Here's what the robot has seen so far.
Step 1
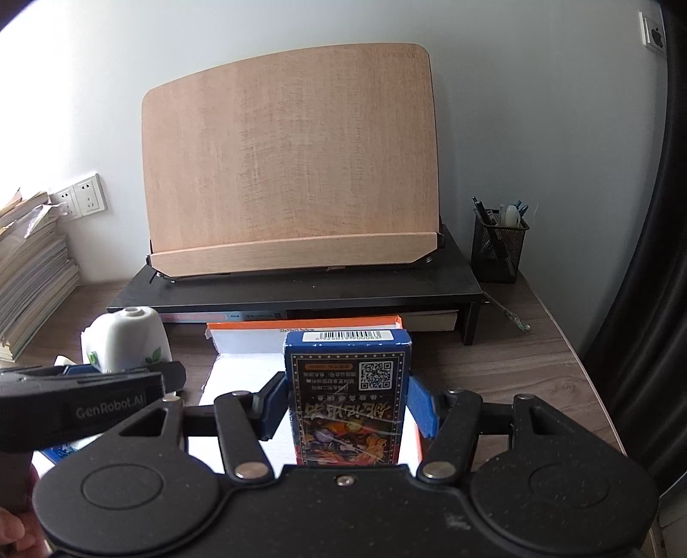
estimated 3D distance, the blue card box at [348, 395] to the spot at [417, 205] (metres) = 0.281
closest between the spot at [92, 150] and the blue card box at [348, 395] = blue card box at [348, 395]
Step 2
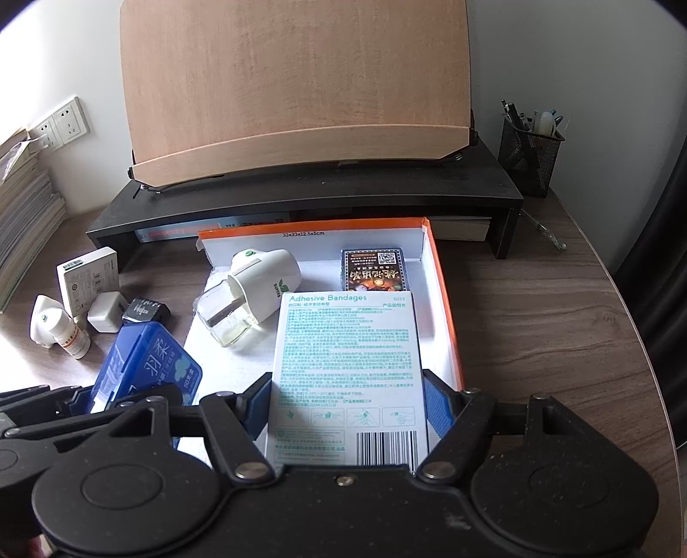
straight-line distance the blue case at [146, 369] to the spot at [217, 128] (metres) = 0.263
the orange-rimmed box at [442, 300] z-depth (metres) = 0.219
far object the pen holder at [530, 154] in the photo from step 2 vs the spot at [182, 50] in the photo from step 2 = pen holder at [530, 154] in the photo from step 2
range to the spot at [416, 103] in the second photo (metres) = 0.263
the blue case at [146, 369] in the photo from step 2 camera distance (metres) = 0.147
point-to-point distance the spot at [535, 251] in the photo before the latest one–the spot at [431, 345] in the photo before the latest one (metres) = 0.324
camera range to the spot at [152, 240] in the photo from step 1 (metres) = 0.388
